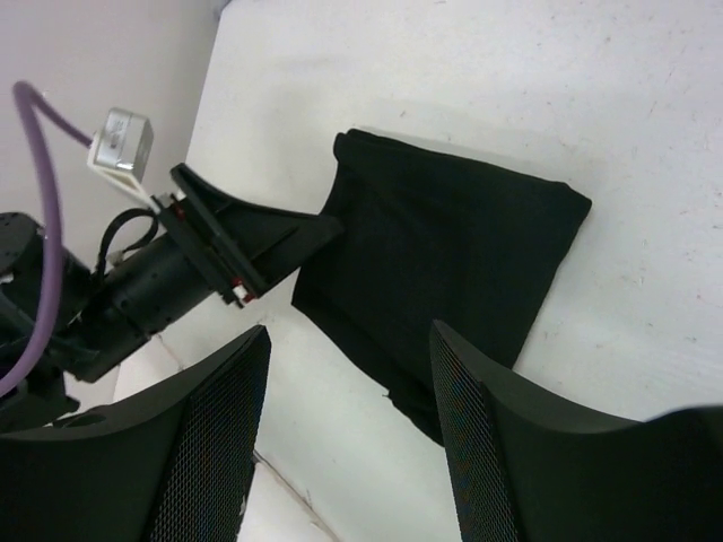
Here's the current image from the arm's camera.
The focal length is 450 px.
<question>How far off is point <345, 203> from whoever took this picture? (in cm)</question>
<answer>Its depth is about 37.5 centimetres.</answer>
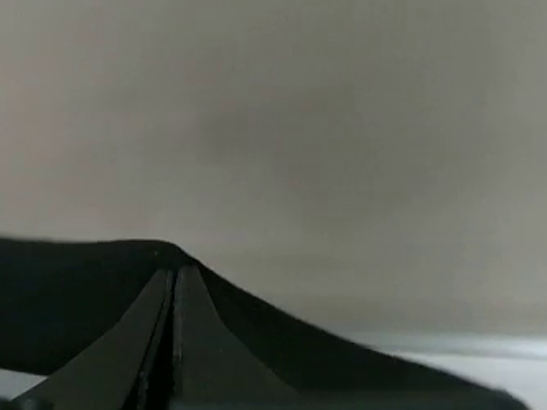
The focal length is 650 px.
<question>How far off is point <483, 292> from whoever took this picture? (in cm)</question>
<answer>Its depth is about 67.0 centimetres.</answer>
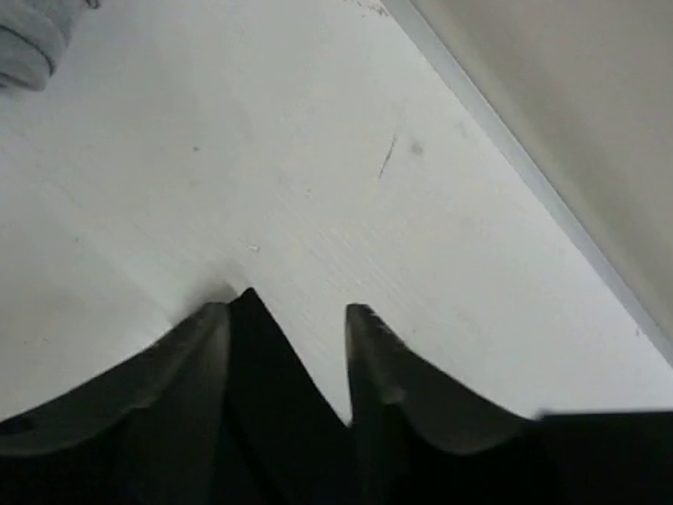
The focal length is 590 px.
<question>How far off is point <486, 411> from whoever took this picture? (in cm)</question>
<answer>Its depth is about 8.0 centimetres.</answer>
